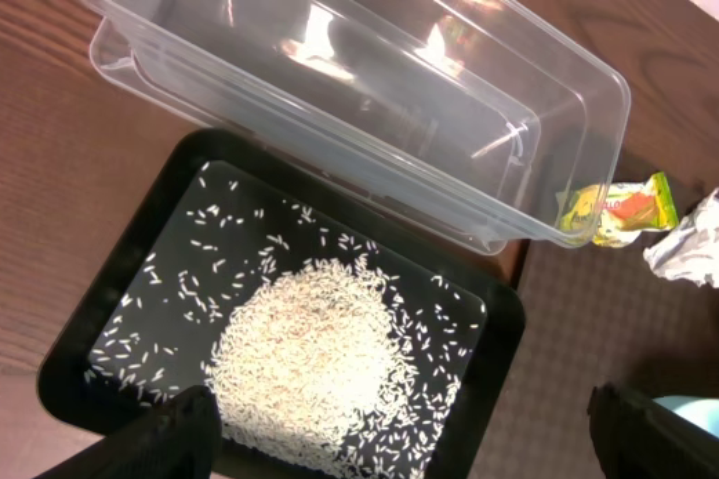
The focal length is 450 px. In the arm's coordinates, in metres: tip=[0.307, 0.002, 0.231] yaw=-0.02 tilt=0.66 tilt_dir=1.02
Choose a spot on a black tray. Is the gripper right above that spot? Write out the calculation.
Black tray: pixel (84, 405)
Where the gripper would land: (276, 328)
Error right in the image ≈ -0.111 m
Error up in the image ≈ -0.045 m
Image right, in the arm's axes = (cos(yaw), sin(yaw)) = (cos(-0.02), sin(-0.02)) = (1.000, -0.020)
Image up, in the arm's axes = (-sin(yaw), cos(yaw)) = (0.020, 1.000)
Move = error right * image right + error up * image up = -0.111 * (1.000, -0.020) + (-0.045) * (0.020, 1.000) = (-0.112, -0.043) m
Goal = tip + move = (0.307, 0.002) + (-0.112, -0.043) = (0.195, -0.041) m
Distance to move = sqrt((-0.112)^2 + (-0.043)^2) = 0.120 m
Lined up (within 0.02 m)? 0.120 >= 0.02, so no
